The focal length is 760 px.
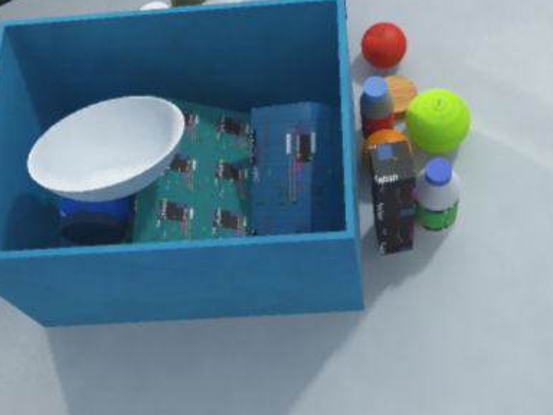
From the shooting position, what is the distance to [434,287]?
91.9 centimetres

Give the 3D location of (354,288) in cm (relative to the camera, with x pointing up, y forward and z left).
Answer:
(-9.1, 85.1, -8.8)

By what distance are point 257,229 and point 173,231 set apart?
0.315 ft

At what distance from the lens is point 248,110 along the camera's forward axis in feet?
3.470

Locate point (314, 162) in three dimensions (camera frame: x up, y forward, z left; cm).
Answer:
(5.1, 84.9, -4.3)

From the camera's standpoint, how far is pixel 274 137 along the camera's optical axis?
87.8 cm

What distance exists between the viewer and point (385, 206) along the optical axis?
825mm

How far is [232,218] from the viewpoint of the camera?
3.009 ft

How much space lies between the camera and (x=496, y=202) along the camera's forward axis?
37.64 inches

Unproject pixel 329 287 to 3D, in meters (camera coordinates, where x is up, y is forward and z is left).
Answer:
(-0.089, 0.847, -0.059)

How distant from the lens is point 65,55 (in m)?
0.954

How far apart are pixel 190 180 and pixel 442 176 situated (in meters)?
0.297

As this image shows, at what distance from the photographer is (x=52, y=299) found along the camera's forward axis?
2.881 ft

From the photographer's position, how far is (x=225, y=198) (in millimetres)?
926
